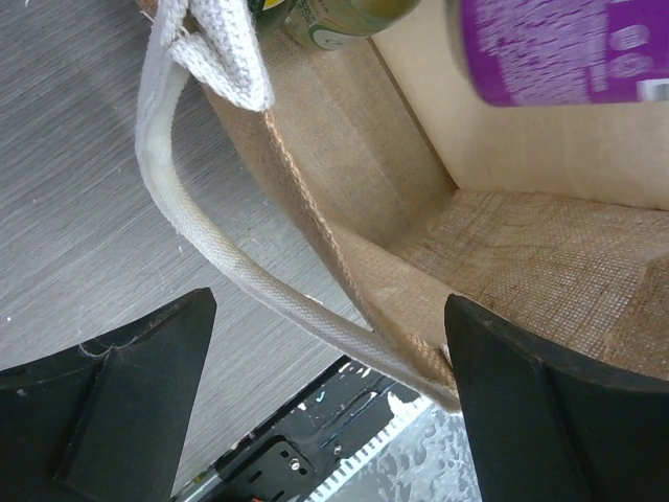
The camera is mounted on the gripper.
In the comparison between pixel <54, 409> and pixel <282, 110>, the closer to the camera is pixel <54, 409>.
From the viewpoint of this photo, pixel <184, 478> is 381 mm away.
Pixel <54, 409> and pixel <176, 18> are 73 mm apart.
